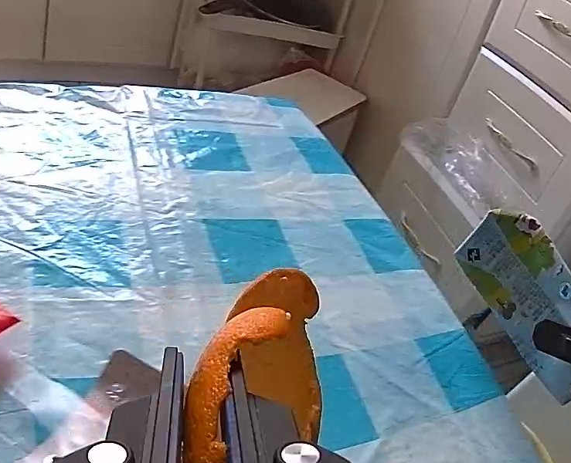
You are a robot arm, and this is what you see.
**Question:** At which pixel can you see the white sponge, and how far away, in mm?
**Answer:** This photo doesn't show any white sponge.

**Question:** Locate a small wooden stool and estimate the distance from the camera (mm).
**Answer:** I can't tell, because I don't see any small wooden stool.

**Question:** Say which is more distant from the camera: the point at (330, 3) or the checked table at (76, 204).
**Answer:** The point at (330, 3) is deeper.

